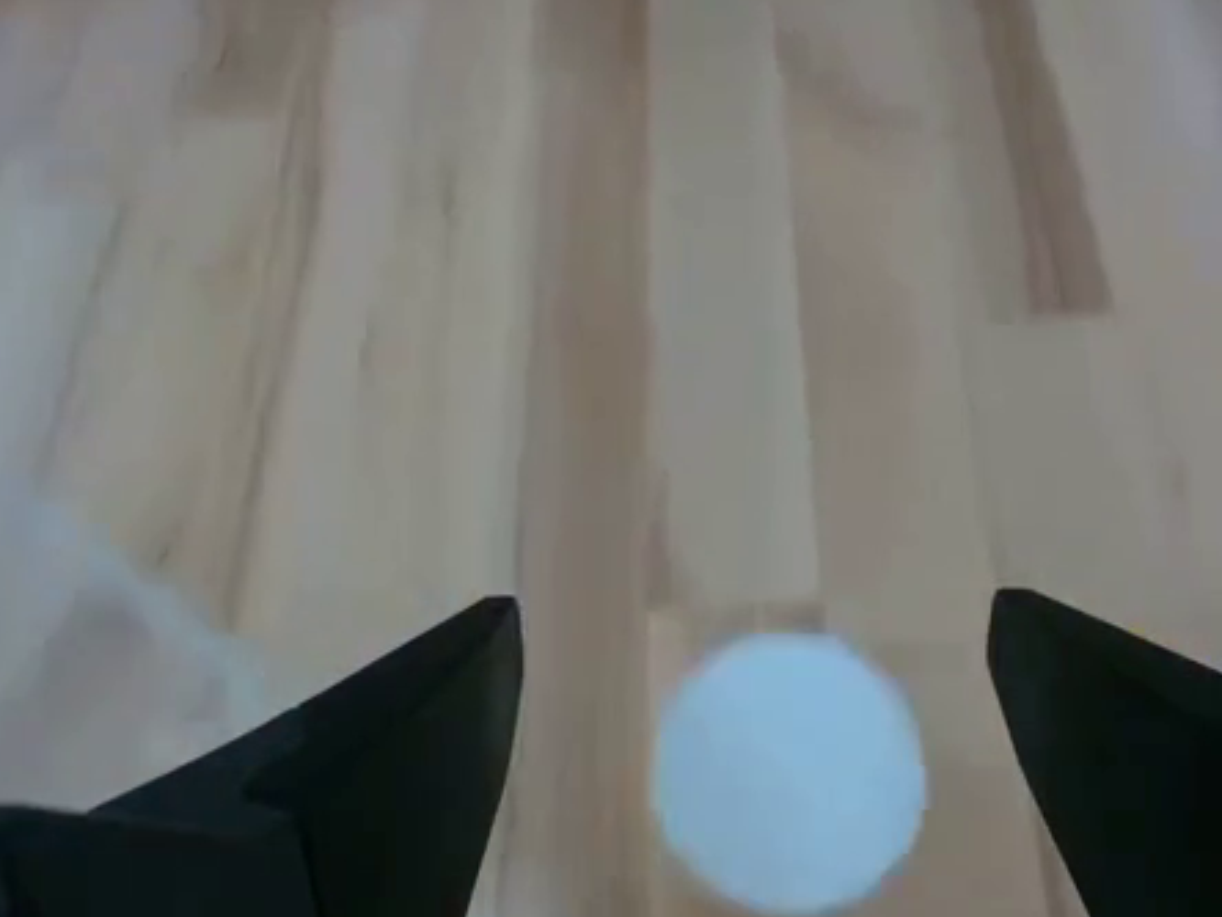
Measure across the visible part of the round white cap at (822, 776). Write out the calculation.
True size ≈ 4.4 cm
Opposite edges: (653, 776), (926, 776)
Size in pixels = 926 - 653 = 273 px
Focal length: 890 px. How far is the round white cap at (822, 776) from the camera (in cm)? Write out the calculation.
Depth = focal length × true size / size in pixels = 890 × 4.4 / 273 = 14.3 cm
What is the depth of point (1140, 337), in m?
0.24
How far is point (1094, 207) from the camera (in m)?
0.26
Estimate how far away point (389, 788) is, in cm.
7.0
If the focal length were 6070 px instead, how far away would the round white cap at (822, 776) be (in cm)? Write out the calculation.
Depth = focal length × true size / size in pixels = 6070 × 4.4 / 273 = 97.8 cm
